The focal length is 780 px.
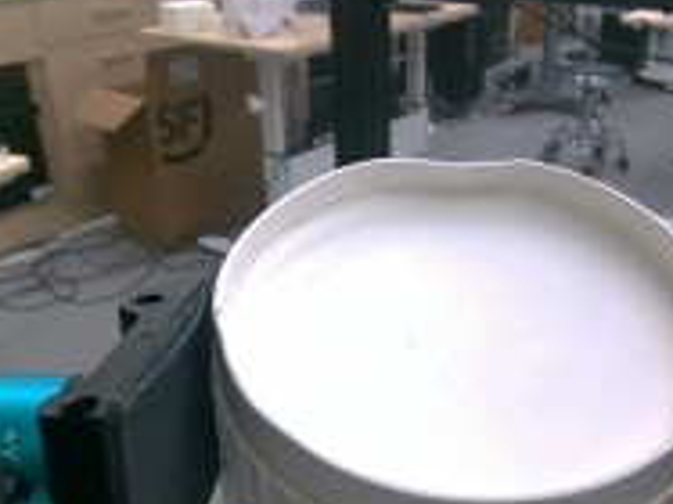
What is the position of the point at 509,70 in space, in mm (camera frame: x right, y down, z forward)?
(925, -960, 4200)

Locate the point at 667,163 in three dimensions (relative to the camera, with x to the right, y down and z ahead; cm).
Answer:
(146.4, -38.8, 340.3)

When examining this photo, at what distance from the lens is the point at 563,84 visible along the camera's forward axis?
4136 mm

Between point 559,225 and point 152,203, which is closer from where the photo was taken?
point 559,225

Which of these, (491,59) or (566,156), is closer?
(566,156)

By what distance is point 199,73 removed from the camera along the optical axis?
8.471 feet

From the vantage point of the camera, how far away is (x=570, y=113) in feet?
13.123

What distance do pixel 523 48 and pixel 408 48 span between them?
6.158ft

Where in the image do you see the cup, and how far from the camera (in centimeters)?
[469, 484], 7.2 centimeters

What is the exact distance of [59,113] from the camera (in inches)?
108.10

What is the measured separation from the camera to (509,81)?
13.792 ft

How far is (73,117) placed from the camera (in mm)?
2577

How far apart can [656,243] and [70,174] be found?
9.543ft

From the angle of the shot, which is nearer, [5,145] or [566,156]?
[5,145]

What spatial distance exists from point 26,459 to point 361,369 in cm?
3.6

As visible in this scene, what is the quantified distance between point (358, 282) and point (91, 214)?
2.975 meters

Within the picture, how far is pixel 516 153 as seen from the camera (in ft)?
11.598

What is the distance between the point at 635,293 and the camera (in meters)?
0.091
